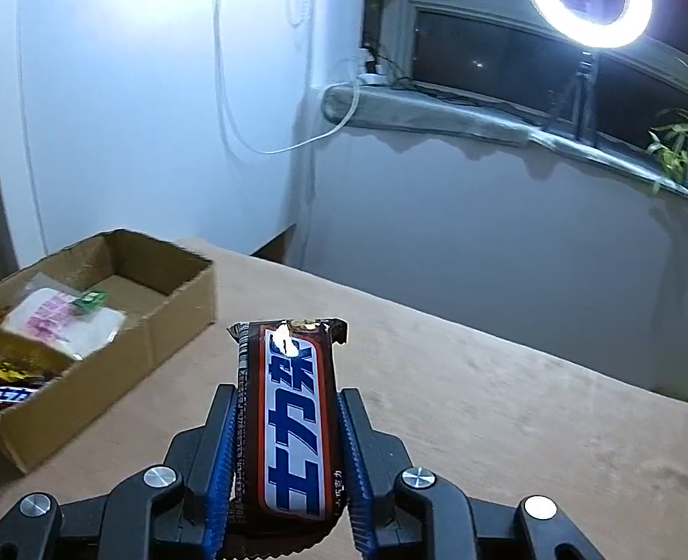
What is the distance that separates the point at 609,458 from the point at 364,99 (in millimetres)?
745

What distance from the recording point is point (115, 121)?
1.328 ft

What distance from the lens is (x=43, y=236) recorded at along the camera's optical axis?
1.152ft

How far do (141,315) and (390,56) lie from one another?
137.4 cm

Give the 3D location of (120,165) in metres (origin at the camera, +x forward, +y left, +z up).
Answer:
(0.436, 0.267, 0.143)

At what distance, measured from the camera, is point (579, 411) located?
1.166ft

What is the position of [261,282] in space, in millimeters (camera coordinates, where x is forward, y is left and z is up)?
(480, 97, -2)

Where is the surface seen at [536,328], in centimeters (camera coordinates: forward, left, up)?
(84.2, -43.0, -10.2)

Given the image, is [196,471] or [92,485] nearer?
[196,471]

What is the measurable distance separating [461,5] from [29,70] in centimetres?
144.5

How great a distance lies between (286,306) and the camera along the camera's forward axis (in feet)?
1.459

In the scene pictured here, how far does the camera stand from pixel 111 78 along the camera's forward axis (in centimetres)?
37.6

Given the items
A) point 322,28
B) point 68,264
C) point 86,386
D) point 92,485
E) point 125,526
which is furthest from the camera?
point 322,28

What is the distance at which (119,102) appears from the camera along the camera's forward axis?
1.312 ft

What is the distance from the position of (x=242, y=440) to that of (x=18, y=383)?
0.282 m

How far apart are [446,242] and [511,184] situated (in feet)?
0.609

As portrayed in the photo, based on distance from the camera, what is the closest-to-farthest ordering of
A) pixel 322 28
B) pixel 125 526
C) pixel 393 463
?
pixel 125 526
pixel 393 463
pixel 322 28

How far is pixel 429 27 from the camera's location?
133.4cm

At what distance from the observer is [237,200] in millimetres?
714

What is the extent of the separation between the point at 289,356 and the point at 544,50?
1.595 m

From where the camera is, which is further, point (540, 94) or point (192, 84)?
point (540, 94)

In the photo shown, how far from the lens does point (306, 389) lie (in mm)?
107

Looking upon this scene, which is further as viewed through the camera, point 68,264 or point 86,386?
point 68,264
